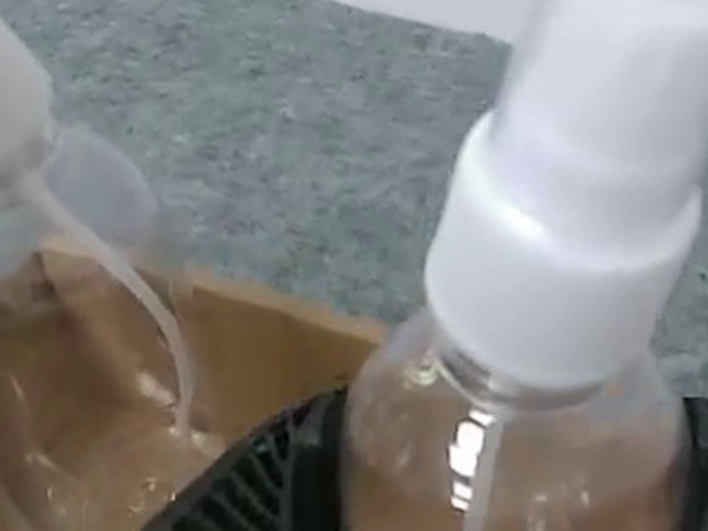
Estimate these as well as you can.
Seen from the camera, which is farther off, point [504, 445] or point [206, 57]? Answer in a sentence.
Of point [504, 445] and point [206, 57], the one farther from the camera is point [206, 57].
i need the depth for point [318, 488]
Give it in cm. Answer in a sentence.
The camera's distance to point [318, 488] comes out to 11.9 cm.
Which of point [251, 160] or point [331, 413] is the shorter distance from the camera? Answer in a sentence.
Out of point [251, 160] and point [331, 413], closest to the camera is point [331, 413].
What distance is there between point [251, 160] and point [318, 488]? Give it in cm. Answer in a sentence.
Point [318, 488] lies at a distance from point [251, 160] of about 21.2 cm.
